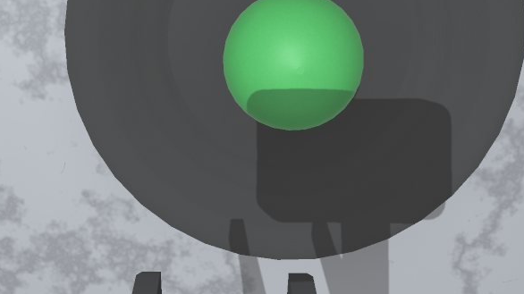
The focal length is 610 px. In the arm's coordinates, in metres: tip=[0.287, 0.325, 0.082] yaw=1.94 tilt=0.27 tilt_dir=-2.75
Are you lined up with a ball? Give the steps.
Ball: at (293, 60)
Going straight down, the gripper lands at: (227, 119)
Gap right in the picture: about 0.023 m
Gap up in the picture: about 0.035 m
Picture right, in the arm's axes = (cos(yaw), sin(yaw)) = (cos(1.94), sin(1.94)) = (-0.361, 0.933)
Picture up, in the arm's axes = (-sin(yaw), cos(yaw)) = (-0.933, -0.361)
Move = gap right * picture right + gap up * picture up = 0.023 * (-0.361, 0.933) + 0.035 * (-0.933, -0.361) = (-0.041, 0.009) m
Target = tip + move = (0.287, 0.325) + (-0.041, 0.009) = (0.246, 0.334) m
Length of the move = sqrt((-0.041)^2 + 0.009^2) = 0.042 m
Lined up (within 0.02 m)? 0.042 >= 0.02, so no
